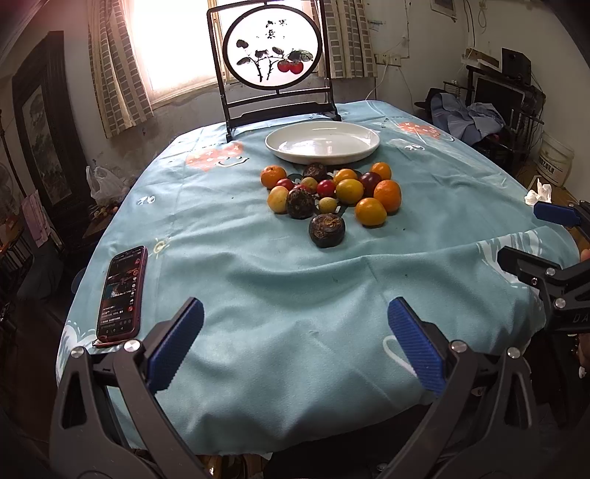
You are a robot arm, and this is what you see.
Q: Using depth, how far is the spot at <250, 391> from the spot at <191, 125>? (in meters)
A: Best guess: 1.39 meters.
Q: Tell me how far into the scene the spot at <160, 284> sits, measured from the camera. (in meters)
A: About 0.25 meters.
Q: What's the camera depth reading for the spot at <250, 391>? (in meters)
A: About 0.15 meters.
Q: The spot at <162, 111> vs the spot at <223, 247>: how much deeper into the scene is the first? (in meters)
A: Just about 0.75 meters.
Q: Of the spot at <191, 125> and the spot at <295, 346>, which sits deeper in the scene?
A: The spot at <191, 125> is further.
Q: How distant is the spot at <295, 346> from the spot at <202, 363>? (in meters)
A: I'd say 0.09 meters.
